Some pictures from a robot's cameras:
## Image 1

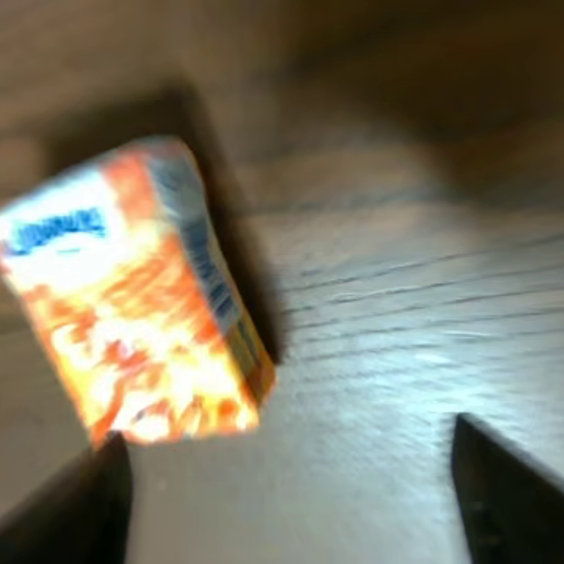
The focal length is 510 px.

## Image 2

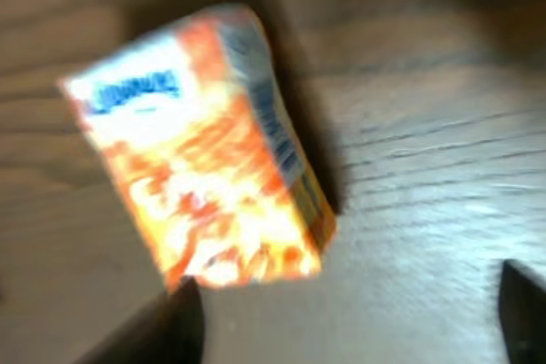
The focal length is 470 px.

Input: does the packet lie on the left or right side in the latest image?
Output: left
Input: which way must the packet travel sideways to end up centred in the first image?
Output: right
